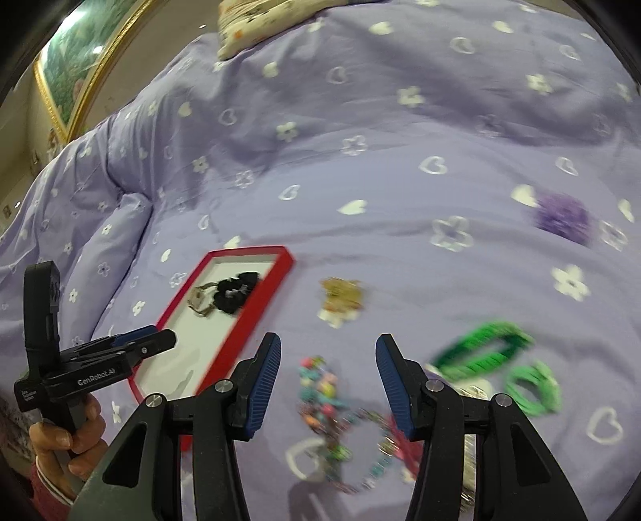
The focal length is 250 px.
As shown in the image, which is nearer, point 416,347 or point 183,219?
point 416,347

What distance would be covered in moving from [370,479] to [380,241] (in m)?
0.239

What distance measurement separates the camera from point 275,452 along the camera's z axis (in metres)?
0.168

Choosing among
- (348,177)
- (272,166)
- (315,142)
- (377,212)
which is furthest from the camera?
(272,166)

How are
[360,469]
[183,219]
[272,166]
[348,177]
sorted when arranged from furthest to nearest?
[183,219]
[272,166]
[348,177]
[360,469]

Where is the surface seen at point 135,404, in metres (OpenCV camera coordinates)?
(-0.302, 0.206, 0.263)

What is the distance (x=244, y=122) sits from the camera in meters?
0.424

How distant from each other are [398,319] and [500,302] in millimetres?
96

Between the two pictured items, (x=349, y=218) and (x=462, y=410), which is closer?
(x=462, y=410)

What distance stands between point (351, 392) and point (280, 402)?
0.068m

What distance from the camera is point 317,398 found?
0.621ft

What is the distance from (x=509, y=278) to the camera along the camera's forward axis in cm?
18.4

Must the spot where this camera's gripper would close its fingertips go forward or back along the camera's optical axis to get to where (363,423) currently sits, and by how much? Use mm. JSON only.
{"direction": "forward", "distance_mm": 36}

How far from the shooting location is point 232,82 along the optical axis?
0.379 m

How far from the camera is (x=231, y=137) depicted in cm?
44.4

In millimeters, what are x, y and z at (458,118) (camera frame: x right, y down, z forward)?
(218, -257, 301)

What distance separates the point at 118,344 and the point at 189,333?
16.2cm

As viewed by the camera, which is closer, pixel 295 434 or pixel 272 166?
pixel 295 434

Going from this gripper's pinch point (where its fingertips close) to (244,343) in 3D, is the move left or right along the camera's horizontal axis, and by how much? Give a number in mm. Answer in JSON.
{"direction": "left", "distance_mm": 93}

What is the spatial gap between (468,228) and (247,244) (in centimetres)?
33.9

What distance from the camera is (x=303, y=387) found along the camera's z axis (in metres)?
0.205

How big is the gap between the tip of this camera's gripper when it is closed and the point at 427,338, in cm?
10.5

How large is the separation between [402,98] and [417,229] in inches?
10.36

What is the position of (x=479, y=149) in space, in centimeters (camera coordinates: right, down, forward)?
(23.5, -19.2, 28.8)

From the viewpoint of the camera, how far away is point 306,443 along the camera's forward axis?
0.167 meters

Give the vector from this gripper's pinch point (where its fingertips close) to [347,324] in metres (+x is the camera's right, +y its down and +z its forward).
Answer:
(0.020, 0.011, 0.103)

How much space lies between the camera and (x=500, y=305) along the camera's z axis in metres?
0.175
